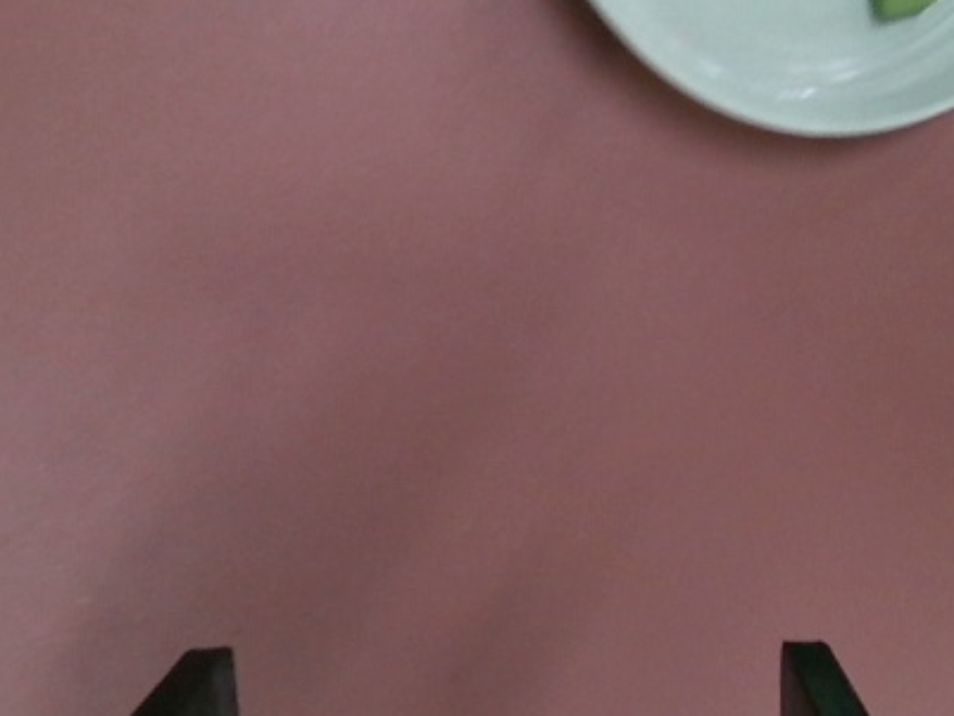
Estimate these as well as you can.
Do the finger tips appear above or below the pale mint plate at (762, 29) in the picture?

below

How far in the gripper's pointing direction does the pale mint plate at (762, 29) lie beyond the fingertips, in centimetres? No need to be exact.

14 cm

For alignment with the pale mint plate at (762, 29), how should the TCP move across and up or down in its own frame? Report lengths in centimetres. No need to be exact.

right: 7 cm, up: 14 cm

